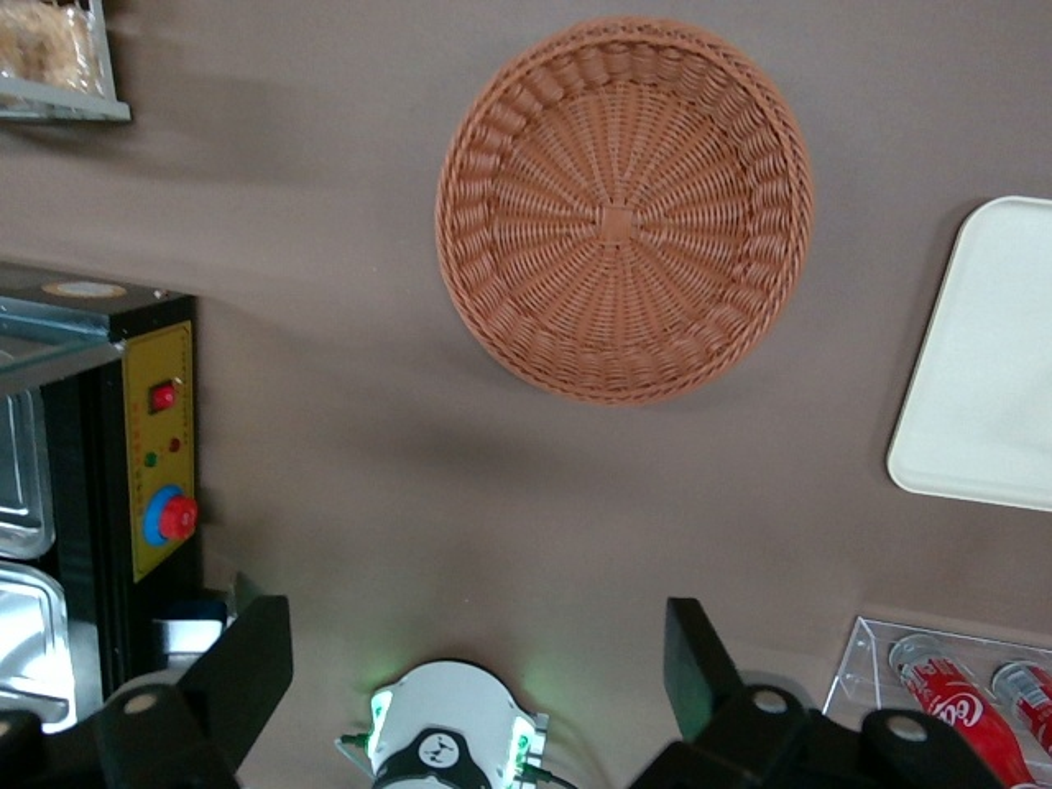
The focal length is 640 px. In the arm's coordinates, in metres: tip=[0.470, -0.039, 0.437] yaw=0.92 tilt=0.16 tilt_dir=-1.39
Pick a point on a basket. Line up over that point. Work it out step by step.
Basket: at (623, 211)
Spot straight below the gripper: (563, 329)
Gap right in the picture ≈ 0.050 m
Gap up in the picture ≈ 0.101 m
Picture right, in the arm's axes = (cos(yaw), sin(yaw)) = (cos(0.92), sin(0.92)) = (0.606, 0.796)
Picture up, in the arm's axes = (-sin(yaw), cos(yaw)) = (-0.796, 0.606)
Move = gap right × picture right + gap up × picture up = 0.050 × (0.606, 0.796) + 0.101 × (-0.796, 0.606) = (-0.050, 0.101) m
New position = tip + move = (0.470, -0.039) + (-0.050, 0.101) = (0.420, 0.062) m
Length of the move = √((-0.050)² + 0.101²) = 0.113 m
Lined up to begin with (within 0.02 m)? 0.113 ≥ 0.02, so no
